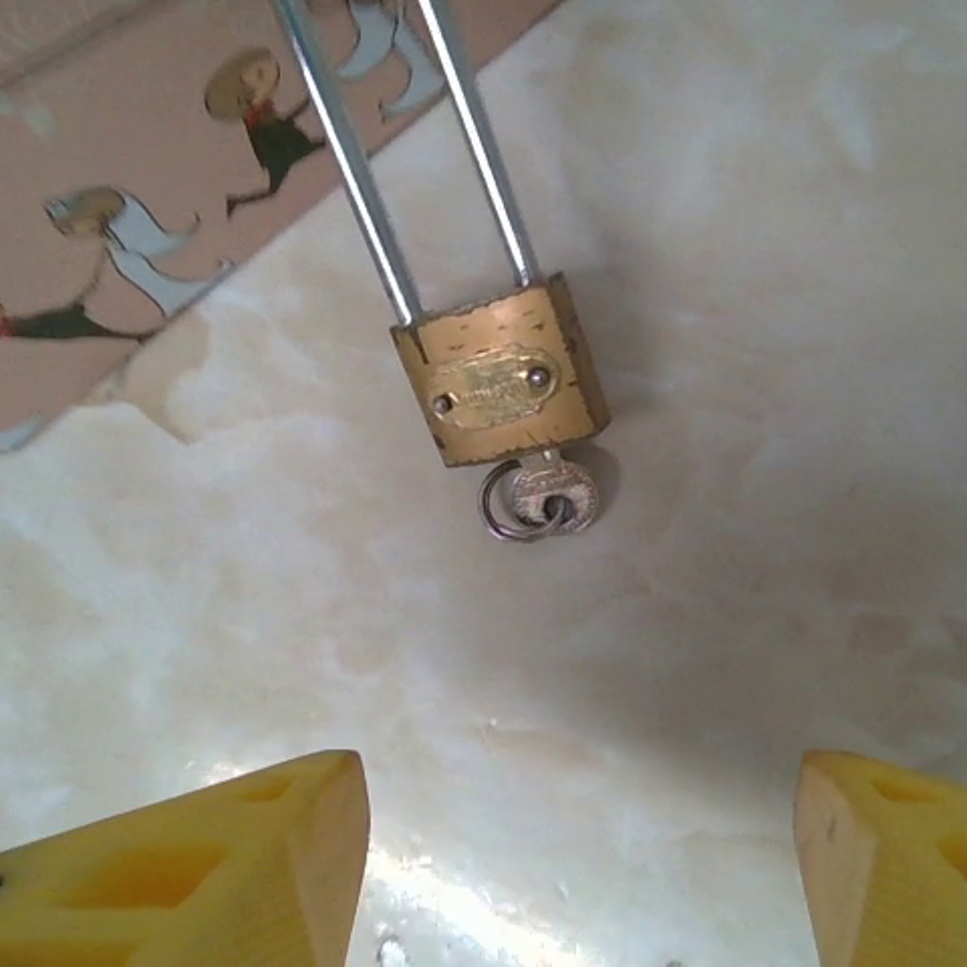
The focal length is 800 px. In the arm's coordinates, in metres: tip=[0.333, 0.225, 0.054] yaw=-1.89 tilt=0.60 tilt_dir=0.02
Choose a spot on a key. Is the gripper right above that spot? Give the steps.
Key: pixel (542, 494)
Going straight down, the gripper lands at: (635, 727)
Gap right in the image ≈ -0.015 m
Gap up in the image ≈ 0.039 m
Image right, in the arm's axes = (cos(yaw), sin(yaw)) = (cos(-1.89), sin(-1.89)) = (-0.314, -0.949)
Image up, in the arm's axes = (-sin(yaw), cos(yaw)) = (0.949, -0.314)
Move = gap right × image right + gap up × image up = -0.015 × (-0.314, -0.949) + 0.039 × (0.949, -0.314) = (0.042, 0.002) m
Goal = tip + move = (0.333, 0.225) + (0.042, 0.002) = (0.375, 0.227) m
Length of the move = √(0.042² + 0.002²) = 0.042 m
Lined up (within 0.02 m)? 0.042 ≥ 0.02, so no
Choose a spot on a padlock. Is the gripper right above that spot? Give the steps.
Padlock: pixel (502, 373)
Going straight down, the gripper lands at: (635, 727)
Gap right in the image ≈ -0.017 m
Gap up in the image ≈ 0.057 m
Image right, in the arm's axes = (cos(yaw), sin(yaw)) = (cos(-1.89), sin(-1.89)) = (-0.314, -0.949)
Image up, in the arm's axes = (-sin(yaw), cos(yaw)) = (0.949, -0.314)
Move = gap right × image right + gap up × image up = -0.017 × (-0.314, -0.949) + 0.057 × (0.949, -0.314) = (0.059, -0.002) m
Goal = tip + move = (0.333, 0.225) + (0.059, -0.002) = (0.392, 0.223) m
Length of the move = √(0.059² + (-0.002)²) = 0.059 m
Lined up (within 0.02 m)? 0.059 ≥ 0.02, so no
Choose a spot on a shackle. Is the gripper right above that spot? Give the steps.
Shackle: pixel (359, 192)
Going straight down, the gripper lands at: (635, 727)
Gap right in the image ≈ -0.029 m
Gap up in the image ≈ 0.076 m
Image right, in the arm's axes = (cos(yaw), sin(yaw)) = (cos(-1.89), sin(-1.89)) = (-0.314, -0.949)
Image up, in the arm's axes = (-sin(yaw), cos(yaw)) = (0.949, -0.314)
Move = gap right × image right + gap up × image up = -0.029 × (-0.314, -0.949) + 0.076 × (0.949, -0.314) = (0.081, 0.004) m
Goal = tip + move = (0.333, 0.225) + (0.081, 0.004) = (0.414, 0.229) m
Length of the move = √(0.081² + 0.004²) = 0.081 m
Lined up (within 0.02 m)? 0.081 ≥ 0.02, so no
